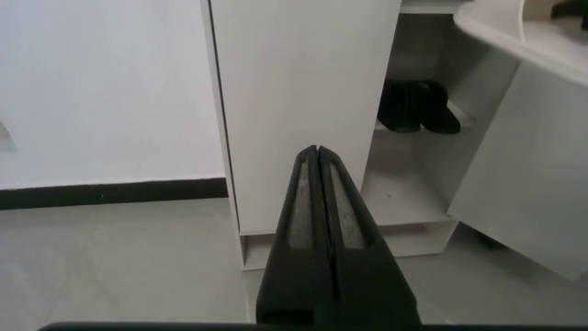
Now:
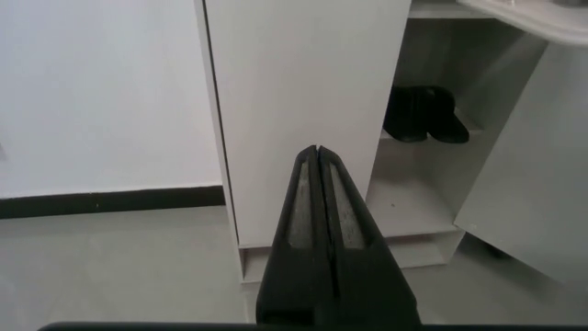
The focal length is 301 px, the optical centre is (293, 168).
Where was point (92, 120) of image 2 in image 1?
[97, 114]
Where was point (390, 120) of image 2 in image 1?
[384, 113]
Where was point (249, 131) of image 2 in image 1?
[250, 121]
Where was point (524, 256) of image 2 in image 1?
[513, 242]
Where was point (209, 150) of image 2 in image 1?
[210, 143]
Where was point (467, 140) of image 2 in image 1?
[458, 131]
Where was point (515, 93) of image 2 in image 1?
[504, 85]
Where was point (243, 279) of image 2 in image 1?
[244, 267]
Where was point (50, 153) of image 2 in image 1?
[57, 145]
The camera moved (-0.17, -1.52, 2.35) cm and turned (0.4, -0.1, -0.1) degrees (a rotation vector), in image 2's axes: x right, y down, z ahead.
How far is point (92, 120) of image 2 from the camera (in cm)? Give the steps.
Match in image 1: (97, 114)
Lens distortion: small
With the camera's turn undone = (97, 114) rotated by (-0.4, 0.1, 0.1) degrees = (98, 116)
Parallax in x = 98 - 92 = 6 px, too small to triangulate
Depth by eye ≈ 65.4 cm
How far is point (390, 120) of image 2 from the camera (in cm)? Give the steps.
Match in image 1: (384, 113)
Lens distortion: small
With the camera's turn undone = (384, 113) rotated by (-0.4, 0.1, 0.1) degrees = (385, 115)
Parallax in x = 385 - 390 = -5 px, too small to triangulate
Depth by eye ≈ 54.4 cm
